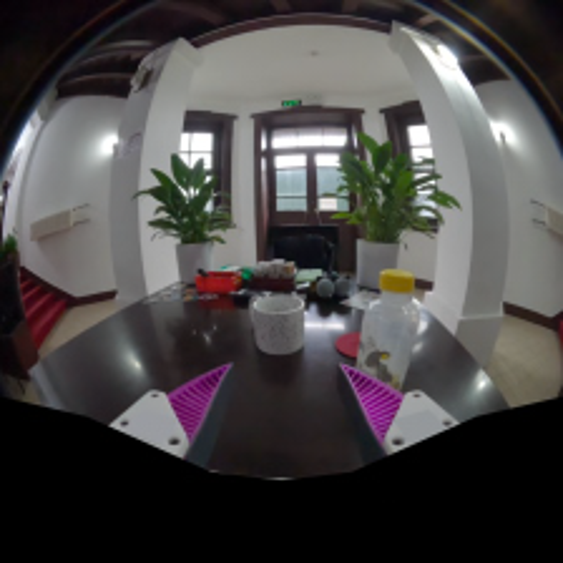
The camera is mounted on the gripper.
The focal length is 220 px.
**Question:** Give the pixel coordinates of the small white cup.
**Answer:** (277,322)

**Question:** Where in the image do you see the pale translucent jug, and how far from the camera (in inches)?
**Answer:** (390,333), 7.8 inches

